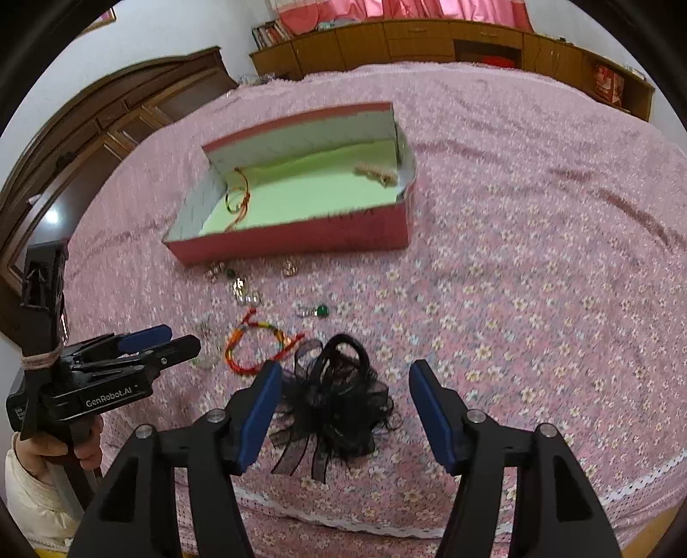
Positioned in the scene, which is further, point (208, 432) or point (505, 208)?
point (505, 208)

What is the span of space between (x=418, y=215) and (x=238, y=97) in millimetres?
1170

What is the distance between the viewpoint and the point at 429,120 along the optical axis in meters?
0.334

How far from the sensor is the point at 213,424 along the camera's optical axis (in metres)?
0.069

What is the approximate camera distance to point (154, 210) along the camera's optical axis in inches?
16.30

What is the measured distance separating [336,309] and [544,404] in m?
0.173

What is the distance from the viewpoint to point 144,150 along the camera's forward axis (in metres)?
0.585

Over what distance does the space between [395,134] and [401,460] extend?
1.076 ft

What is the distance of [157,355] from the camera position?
0.152m

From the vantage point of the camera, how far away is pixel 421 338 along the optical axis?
0.178 metres

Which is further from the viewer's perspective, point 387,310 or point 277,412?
point 387,310

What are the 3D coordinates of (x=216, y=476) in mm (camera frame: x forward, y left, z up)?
(50, 33, -45)

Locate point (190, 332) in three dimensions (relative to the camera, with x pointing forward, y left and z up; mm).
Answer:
(240, 160, -35)

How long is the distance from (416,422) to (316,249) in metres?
0.169

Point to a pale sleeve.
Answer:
(34,507)

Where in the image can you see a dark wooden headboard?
(86, 142)

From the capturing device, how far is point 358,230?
0.214 metres

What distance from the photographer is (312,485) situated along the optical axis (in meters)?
0.145

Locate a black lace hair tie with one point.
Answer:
[338, 399]

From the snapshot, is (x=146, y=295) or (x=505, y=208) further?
(x=146, y=295)
